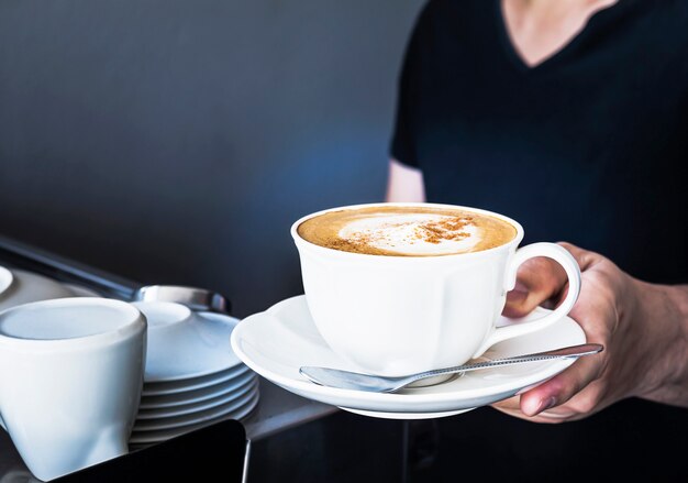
(1) how long is the white saucer near <307, 346> actually, not in the image
1. 142mm
2. 208mm
Solution: 1.
(2) Depth of the white saucer near <307, 346> from the viewer?
1. 156mm
2. 986mm
3. 288mm
4. 533mm
Solution: 4.
(3) What would a ruler say the metal spoon is, lengthwise?
1. 348mm
2. 248mm
3. 177mm
4. 126mm
Solution: 4.
(4) What's the end-to-end length of the white ceramic cup near <419, 300>?
1. 75mm
2. 177mm
3. 115mm
Solution: 3.
(5) depth of the metal spoon
1. 490mm
2. 994mm
Solution: 1.
(6) Say the depth of the white ceramic cup near <419, 300>.
1. 264mm
2. 479mm
Solution: 2.
